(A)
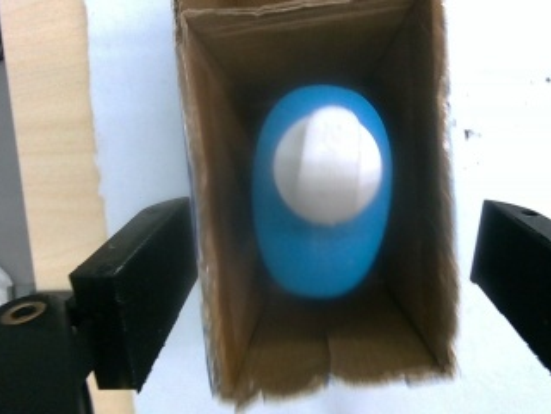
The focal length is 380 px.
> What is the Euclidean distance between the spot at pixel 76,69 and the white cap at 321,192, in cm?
32 centimetres
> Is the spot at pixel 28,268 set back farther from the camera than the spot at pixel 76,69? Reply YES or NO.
YES
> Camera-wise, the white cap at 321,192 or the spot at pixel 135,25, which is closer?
the white cap at 321,192
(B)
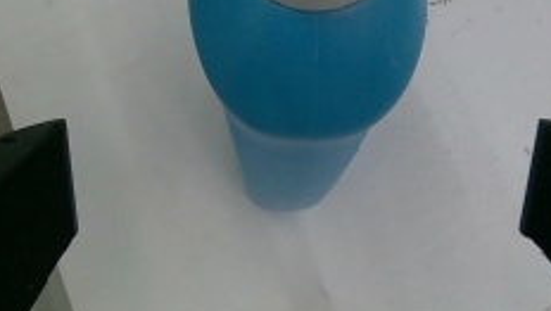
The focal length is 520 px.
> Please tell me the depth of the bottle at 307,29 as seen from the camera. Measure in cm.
10 centimetres
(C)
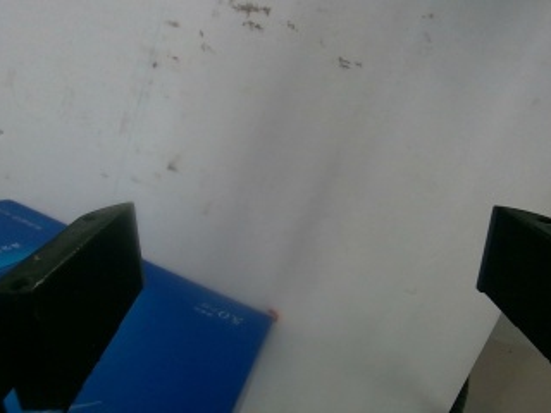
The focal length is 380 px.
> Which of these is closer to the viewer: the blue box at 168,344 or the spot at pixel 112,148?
the blue box at 168,344
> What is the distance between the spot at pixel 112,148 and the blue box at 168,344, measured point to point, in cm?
16 centimetres
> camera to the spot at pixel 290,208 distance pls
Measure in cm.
27 centimetres
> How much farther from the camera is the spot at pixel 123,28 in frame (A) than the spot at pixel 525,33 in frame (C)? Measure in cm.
8 centimetres
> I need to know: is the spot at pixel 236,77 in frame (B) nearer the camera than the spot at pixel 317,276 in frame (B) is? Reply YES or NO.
YES
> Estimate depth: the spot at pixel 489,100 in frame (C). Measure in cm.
24 centimetres
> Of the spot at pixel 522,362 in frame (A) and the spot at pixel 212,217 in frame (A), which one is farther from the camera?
the spot at pixel 522,362 in frame (A)
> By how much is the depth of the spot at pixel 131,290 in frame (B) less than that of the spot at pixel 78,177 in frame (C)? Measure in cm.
5 centimetres
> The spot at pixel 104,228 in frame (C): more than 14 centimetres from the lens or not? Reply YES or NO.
NO
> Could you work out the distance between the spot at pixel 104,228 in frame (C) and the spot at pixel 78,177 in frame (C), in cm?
25 centimetres
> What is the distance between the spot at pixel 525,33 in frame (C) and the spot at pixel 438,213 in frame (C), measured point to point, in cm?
12 centimetres
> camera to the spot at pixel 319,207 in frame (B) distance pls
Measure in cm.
26 centimetres
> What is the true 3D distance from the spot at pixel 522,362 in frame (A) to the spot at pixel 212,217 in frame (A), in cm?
29 centimetres
